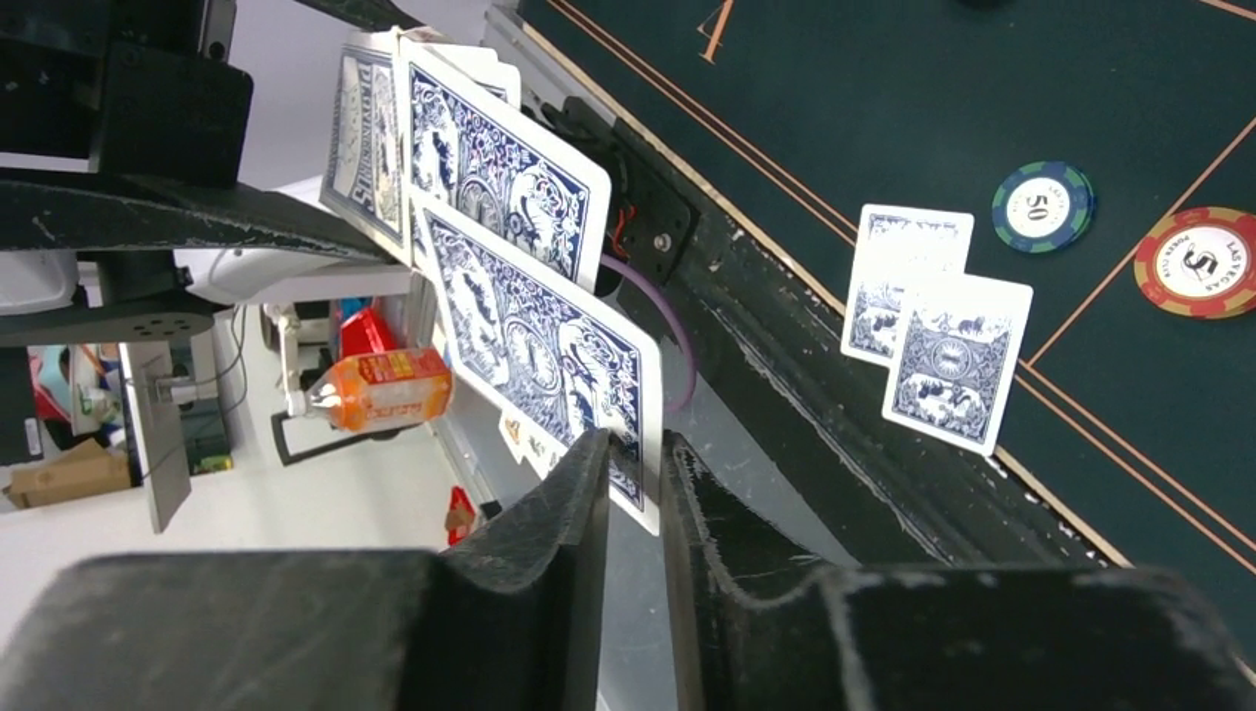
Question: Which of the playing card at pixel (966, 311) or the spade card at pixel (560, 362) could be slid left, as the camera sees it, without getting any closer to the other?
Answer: The spade card.

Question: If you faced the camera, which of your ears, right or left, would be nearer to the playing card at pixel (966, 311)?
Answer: Left.

